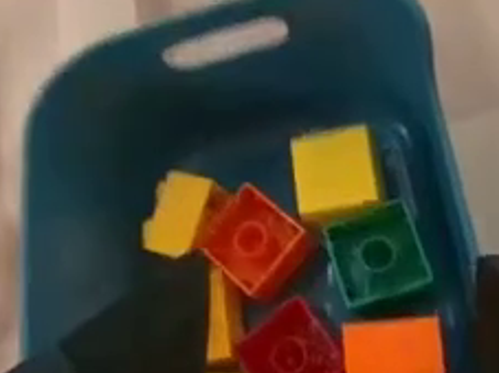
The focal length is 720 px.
Query: In a top-to-bottom list of what's in the photo, would the green block at column 374, row 246 be placed ahead of the orange block at column 394, row 356?
Result: Yes
Query: Treating the image as a 2D array with row 0 at the bottom, is the orange block at column 394, row 356 in a higher-numbered row than the yellow block at column 335, row 154?
Result: No
Query: Which side, left or right, should the arm veer to deliberately nudge the yellow block at column 335, row 154?
Result: Right
